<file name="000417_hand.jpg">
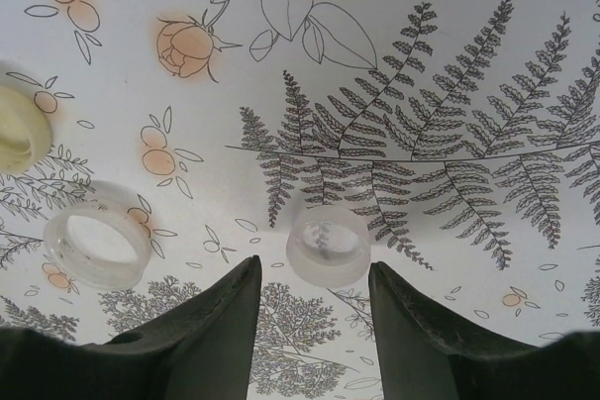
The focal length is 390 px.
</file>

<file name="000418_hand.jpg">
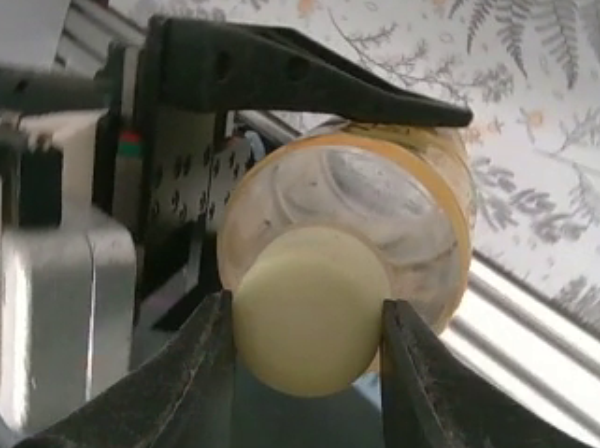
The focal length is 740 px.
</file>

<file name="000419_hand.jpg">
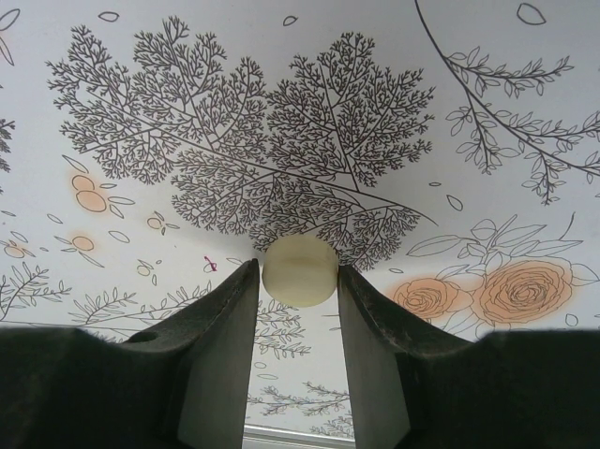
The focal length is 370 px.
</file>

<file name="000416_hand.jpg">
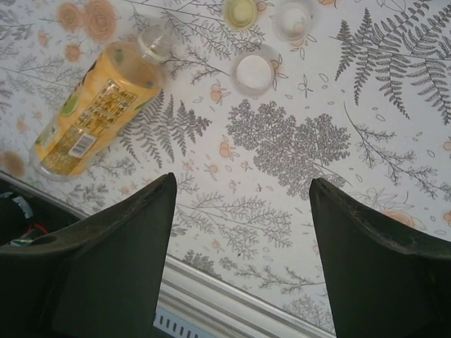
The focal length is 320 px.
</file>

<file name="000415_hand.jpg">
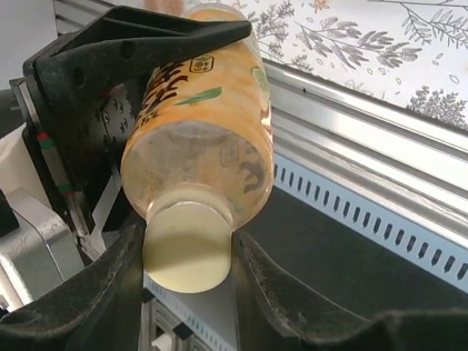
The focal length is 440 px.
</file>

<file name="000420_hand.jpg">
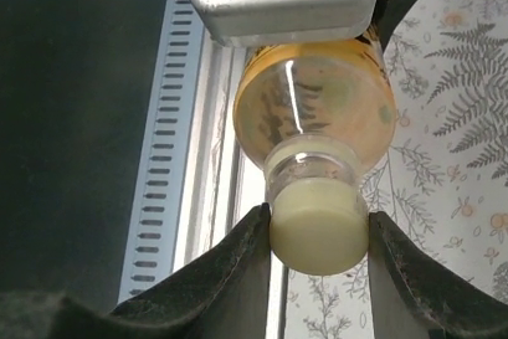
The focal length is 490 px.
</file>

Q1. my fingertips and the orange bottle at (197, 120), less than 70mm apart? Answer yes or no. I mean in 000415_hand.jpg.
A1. Yes

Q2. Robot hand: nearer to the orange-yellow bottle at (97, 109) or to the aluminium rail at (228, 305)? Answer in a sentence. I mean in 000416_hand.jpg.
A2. It would be the orange-yellow bottle.

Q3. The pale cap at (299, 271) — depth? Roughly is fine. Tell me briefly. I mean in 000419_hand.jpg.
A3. Depth: 136mm.

